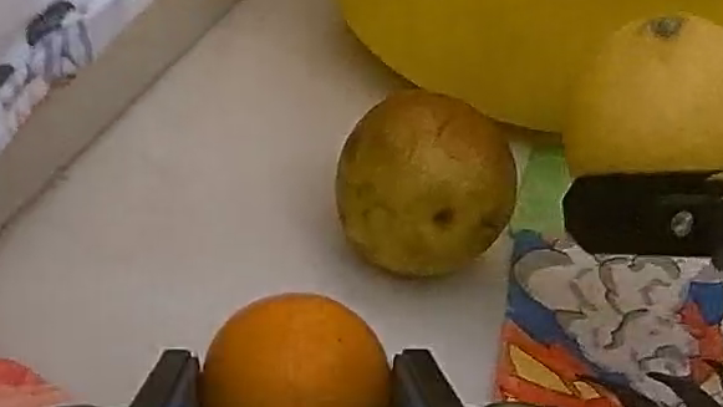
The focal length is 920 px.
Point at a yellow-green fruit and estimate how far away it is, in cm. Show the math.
Pixel: (427, 182)
Endpoints: (406, 275), (445, 96)
Apparent size = sqrt((445 - 406)^2 + (275 - 96)^2) = 183 px
Actual size: about 5.0 cm
Depth = focal length * actual size / apparent size = 920 * 5.0 / 183 = 25.1 cm
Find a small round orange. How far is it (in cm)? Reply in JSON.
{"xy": [296, 374], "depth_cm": 13.7}
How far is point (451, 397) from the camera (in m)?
0.115
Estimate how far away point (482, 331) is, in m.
0.247
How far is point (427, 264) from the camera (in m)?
0.247
